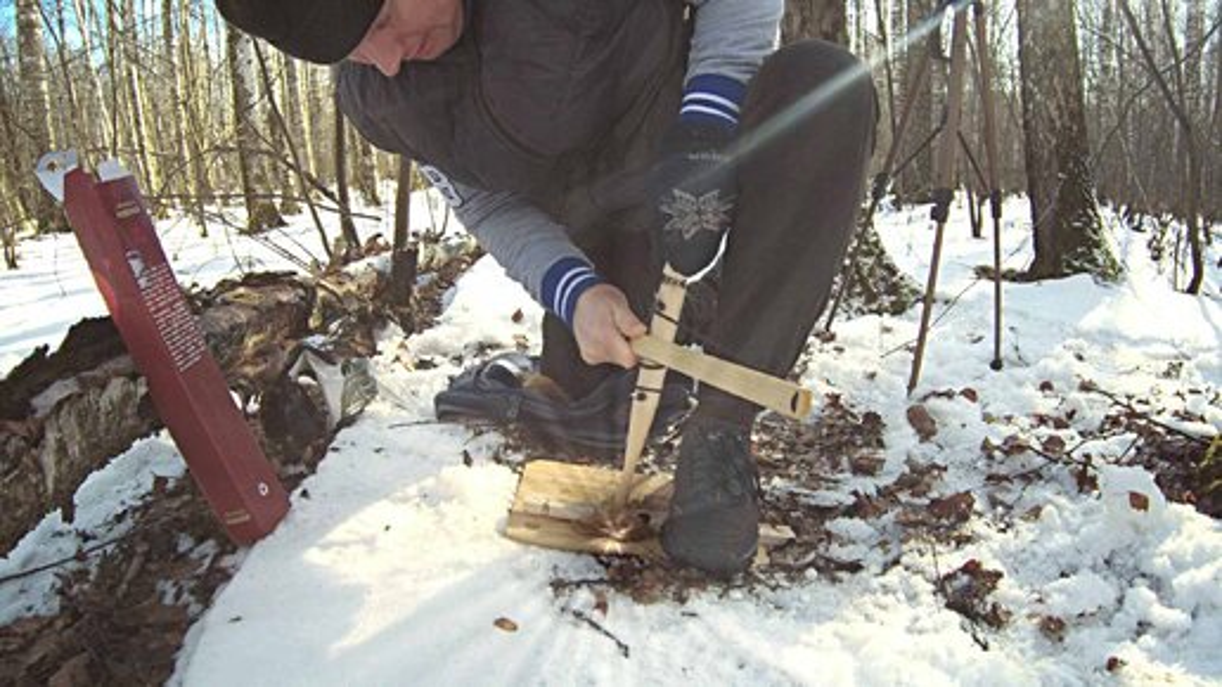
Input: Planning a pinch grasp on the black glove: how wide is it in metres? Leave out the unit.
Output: 0.10
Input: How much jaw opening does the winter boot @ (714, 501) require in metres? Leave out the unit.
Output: 0.11
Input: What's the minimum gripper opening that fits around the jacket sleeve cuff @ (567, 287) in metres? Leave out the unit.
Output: 0.08
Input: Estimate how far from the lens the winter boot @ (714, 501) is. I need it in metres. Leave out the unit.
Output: 1.33
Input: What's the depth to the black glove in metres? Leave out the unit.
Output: 1.34
